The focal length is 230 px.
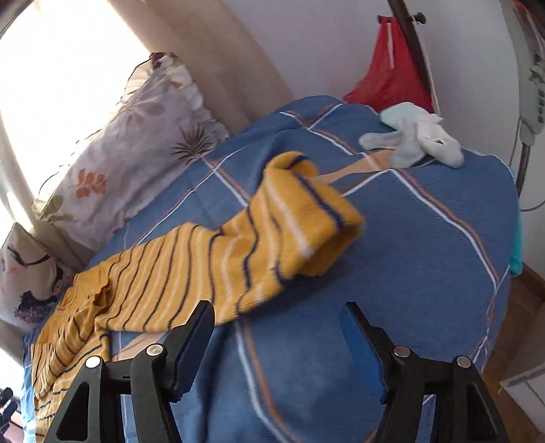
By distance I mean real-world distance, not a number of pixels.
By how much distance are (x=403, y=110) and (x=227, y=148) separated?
0.30 m

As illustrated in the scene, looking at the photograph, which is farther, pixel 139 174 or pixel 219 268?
pixel 139 174

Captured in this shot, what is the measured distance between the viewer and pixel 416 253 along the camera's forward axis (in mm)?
138

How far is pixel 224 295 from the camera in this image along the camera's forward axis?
0.17 m

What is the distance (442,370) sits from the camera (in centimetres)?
5.4

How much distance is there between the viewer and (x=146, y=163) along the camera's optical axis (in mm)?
410

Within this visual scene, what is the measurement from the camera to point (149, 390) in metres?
0.05

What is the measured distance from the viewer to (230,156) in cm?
36.4

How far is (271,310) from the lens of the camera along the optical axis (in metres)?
0.15

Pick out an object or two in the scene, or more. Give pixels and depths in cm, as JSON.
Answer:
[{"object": "blue bedspread", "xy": [411, 247], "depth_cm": 14.2}]

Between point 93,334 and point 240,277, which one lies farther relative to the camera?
point 93,334

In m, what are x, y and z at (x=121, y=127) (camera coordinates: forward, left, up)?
(0.353, 0.293, 0.191)

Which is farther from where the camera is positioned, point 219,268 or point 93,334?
point 93,334

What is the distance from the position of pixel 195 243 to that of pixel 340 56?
61.6 cm

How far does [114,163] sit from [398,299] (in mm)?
496

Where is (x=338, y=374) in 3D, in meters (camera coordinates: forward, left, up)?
(0.104, -0.037, -0.085)

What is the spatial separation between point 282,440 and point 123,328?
0.21 meters

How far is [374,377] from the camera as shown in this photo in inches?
2.38
